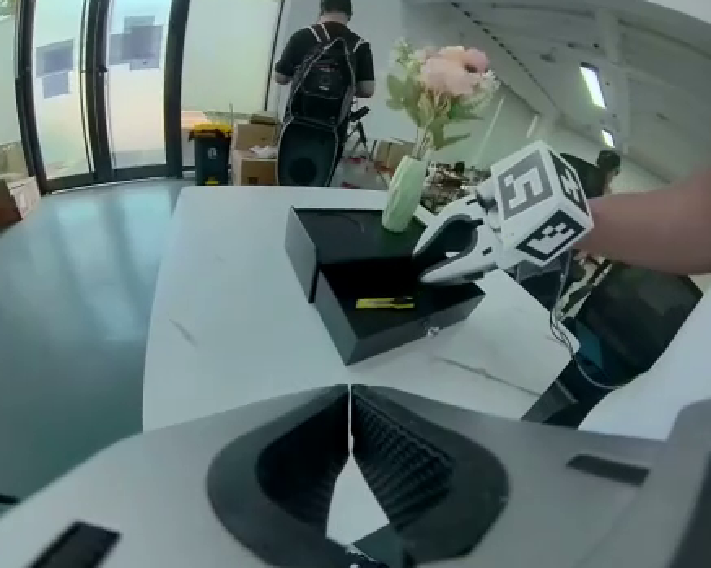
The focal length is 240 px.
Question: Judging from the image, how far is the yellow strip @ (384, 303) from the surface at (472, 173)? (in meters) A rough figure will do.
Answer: ~4.85 meters.

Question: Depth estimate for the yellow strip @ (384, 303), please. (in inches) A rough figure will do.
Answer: ~14 inches.

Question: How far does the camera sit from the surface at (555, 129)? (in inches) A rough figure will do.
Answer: ~149 inches.

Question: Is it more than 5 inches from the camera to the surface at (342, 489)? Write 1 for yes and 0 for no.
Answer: 1

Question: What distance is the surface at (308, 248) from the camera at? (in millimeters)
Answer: ~323 millimeters.

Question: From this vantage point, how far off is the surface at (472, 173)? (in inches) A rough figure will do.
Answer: ~163 inches.

